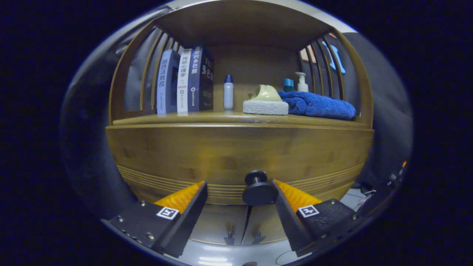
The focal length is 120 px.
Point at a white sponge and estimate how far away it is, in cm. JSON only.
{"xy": [260, 107], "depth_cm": 16.5}
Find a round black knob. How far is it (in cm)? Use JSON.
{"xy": [260, 193], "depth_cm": 11.4}
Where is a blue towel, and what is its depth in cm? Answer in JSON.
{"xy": [309, 104], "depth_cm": 17.8}
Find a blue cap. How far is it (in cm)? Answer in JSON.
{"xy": [229, 79], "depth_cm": 36.0}
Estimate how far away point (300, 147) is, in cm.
13.7
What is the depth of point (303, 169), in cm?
14.7
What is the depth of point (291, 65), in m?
0.420
